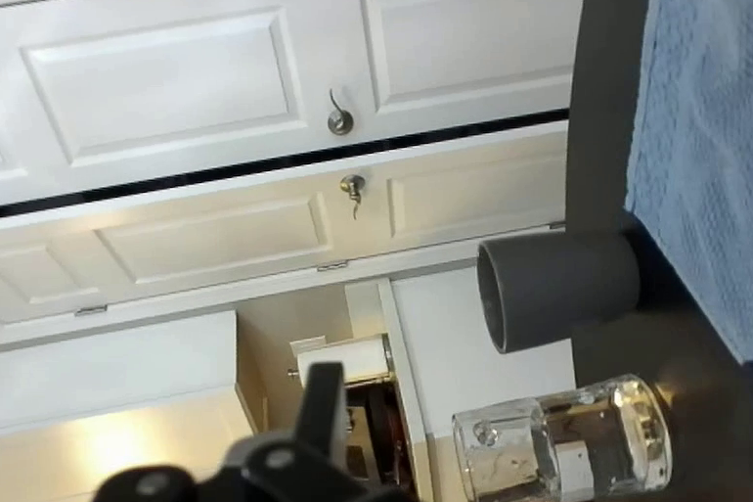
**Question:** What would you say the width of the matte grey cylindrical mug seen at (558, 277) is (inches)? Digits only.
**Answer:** 3.2

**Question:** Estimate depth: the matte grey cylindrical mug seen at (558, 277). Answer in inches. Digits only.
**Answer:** 20.5

